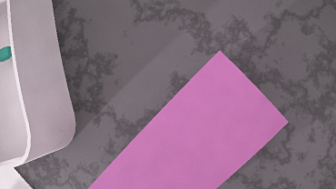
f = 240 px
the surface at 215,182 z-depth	13.2 centimeters
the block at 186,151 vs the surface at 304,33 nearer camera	the block at 186,151
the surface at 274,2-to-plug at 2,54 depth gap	4.2 centimeters
